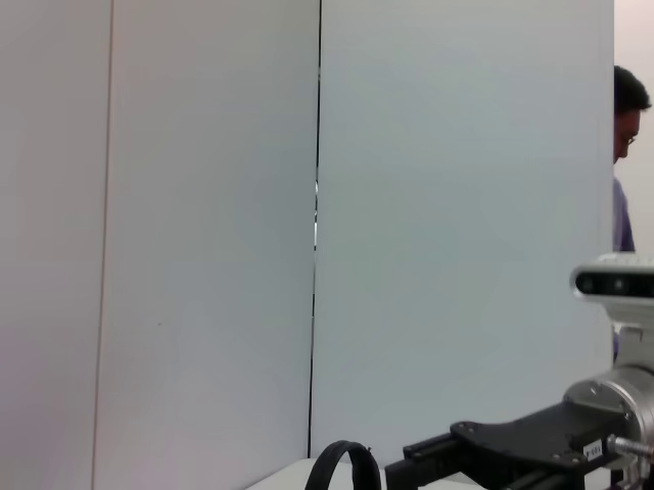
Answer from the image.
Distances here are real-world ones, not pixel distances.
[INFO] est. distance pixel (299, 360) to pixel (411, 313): 0.175 meters.
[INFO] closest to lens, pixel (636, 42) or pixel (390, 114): Pixel (390, 114).
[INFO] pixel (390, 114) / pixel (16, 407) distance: 0.620 meters.
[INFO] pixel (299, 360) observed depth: 0.901 meters.
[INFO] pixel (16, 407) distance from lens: 0.490 meters.
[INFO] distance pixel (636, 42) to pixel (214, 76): 1.808 meters.
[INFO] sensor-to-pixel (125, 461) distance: 0.594 meters.
